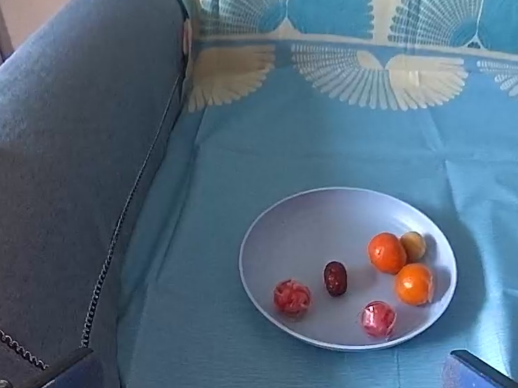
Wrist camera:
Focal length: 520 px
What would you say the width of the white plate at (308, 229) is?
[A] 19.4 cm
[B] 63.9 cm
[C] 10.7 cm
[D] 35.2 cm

[A] 19.4 cm

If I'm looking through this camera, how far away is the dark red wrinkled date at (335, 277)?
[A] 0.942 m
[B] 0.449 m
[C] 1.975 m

[B] 0.449 m

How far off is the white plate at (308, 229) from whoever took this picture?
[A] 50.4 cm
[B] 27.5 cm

[A] 50.4 cm

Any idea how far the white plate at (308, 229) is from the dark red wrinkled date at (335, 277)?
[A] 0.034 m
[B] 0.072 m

[B] 0.072 m

